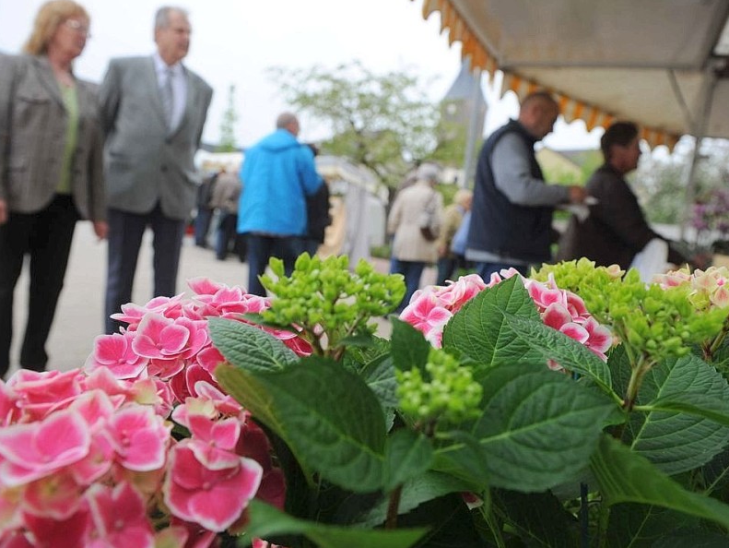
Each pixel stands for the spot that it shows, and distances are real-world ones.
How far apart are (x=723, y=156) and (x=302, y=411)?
25.2m

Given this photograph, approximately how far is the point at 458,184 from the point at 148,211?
24712 mm

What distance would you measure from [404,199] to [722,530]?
682 centimetres

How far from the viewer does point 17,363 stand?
3.91 m

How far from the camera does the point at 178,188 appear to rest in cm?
369

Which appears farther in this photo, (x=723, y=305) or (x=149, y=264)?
(x=149, y=264)

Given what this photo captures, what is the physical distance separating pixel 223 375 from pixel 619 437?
31cm

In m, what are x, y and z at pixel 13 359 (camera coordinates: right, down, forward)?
(-2.20, 0.54, 4.24)

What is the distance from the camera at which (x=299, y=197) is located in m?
5.47

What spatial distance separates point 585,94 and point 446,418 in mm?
6500

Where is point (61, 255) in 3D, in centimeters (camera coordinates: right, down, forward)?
(-155, -10, 345)

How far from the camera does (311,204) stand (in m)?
6.28

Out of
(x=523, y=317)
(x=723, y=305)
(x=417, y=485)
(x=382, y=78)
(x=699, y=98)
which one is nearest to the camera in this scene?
(x=417, y=485)

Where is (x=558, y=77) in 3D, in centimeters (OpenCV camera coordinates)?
(171, -172, 592)

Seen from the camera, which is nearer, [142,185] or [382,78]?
[142,185]

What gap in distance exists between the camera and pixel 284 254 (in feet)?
18.8

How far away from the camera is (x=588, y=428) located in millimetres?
376

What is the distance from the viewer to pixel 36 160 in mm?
3131

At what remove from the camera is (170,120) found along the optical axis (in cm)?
365

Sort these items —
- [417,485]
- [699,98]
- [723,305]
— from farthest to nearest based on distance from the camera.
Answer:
[699,98], [723,305], [417,485]

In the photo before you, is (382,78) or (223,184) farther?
(382,78)

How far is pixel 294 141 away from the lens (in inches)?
216

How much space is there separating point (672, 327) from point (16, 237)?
336 cm
